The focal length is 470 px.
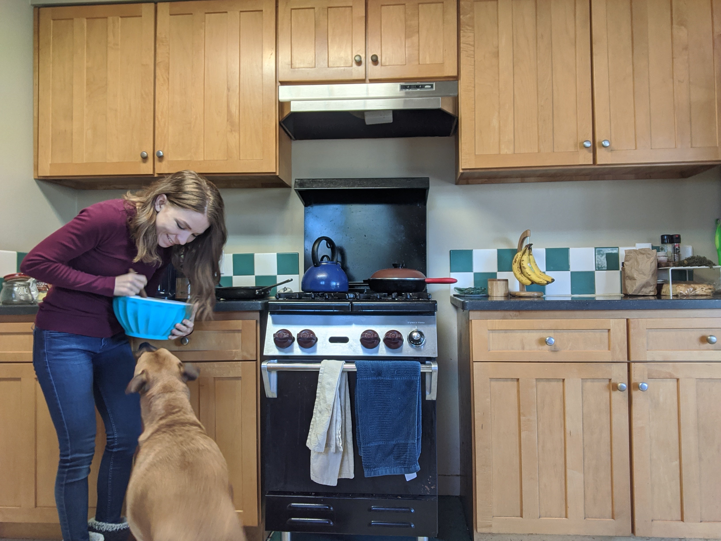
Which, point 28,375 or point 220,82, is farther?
point 220,82

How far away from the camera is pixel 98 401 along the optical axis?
63.6 inches

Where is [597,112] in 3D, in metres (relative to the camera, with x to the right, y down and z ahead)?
(0.99, -0.66, 1.98)

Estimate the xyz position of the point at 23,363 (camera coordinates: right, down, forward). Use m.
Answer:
(-1.28, 0.35, 1.79)

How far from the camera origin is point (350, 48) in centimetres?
207

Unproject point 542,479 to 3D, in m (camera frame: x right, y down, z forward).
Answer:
(0.66, 0.76, 1.71)

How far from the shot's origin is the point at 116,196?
250 cm

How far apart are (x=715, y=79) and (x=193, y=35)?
2.23 metres

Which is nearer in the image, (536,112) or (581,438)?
(581,438)

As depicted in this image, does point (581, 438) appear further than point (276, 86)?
No

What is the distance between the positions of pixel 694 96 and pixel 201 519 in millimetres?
2352

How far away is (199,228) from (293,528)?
1118 mm

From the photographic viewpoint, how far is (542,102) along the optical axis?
6.59 ft

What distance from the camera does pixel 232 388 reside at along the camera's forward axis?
1771 millimetres

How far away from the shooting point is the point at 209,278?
1.61 m

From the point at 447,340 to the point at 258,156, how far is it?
1248mm

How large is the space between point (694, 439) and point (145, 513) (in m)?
1.79

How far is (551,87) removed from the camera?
2.00 m

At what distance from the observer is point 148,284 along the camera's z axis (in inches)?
64.3

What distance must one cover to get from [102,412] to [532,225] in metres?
2.01

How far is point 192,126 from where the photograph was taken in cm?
211
